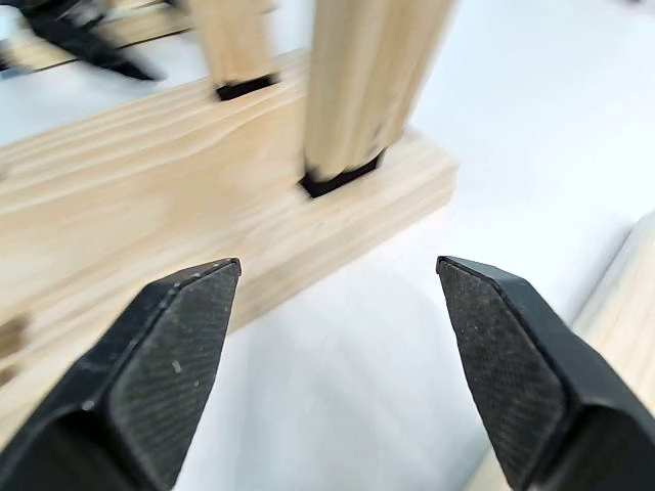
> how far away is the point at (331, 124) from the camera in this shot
117 mm
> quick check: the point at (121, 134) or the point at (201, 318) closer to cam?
the point at (201, 318)
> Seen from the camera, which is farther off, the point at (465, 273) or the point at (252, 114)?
the point at (252, 114)
